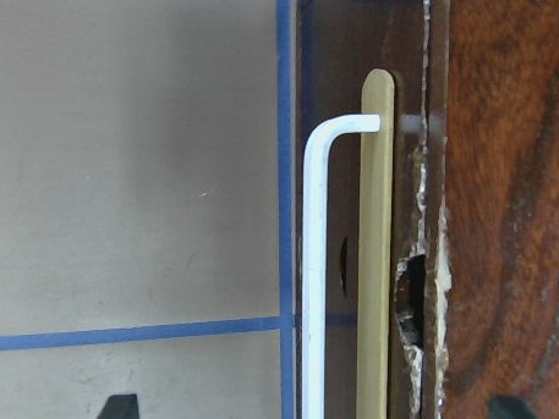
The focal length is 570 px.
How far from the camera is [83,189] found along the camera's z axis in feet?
1.259

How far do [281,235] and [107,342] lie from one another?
14.7 cm

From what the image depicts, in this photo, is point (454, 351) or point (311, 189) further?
point (311, 189)

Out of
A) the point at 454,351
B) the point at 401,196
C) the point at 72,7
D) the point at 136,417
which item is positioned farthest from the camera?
the point at 72,7

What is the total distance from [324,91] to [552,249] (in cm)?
16.7

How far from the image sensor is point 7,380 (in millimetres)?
382

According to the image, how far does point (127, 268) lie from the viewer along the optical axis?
15.52 inches

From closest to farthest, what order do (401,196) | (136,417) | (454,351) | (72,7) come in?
(136,417)
(454,351)
(401,196)
(72,7)

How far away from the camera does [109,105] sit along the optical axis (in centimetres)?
38.4

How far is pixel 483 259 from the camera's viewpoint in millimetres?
216

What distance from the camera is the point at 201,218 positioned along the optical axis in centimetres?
40.3

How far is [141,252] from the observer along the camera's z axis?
39.6 centimetres

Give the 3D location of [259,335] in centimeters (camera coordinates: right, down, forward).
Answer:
(-1.5, 9.4, 41.9)

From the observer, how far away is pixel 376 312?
10.00 inches

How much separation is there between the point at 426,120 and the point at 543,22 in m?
0.054

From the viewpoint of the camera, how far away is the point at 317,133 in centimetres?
24.9

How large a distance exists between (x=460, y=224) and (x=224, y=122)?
0.742 feet

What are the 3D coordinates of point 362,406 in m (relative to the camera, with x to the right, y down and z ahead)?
(0.040, 0.095, 0.272)

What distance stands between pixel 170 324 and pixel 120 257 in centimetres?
6.1

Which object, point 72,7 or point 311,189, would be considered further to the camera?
point 72,7

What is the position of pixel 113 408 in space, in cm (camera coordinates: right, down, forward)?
(-4.0, 4.9, 13.5)

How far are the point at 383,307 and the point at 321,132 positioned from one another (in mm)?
81
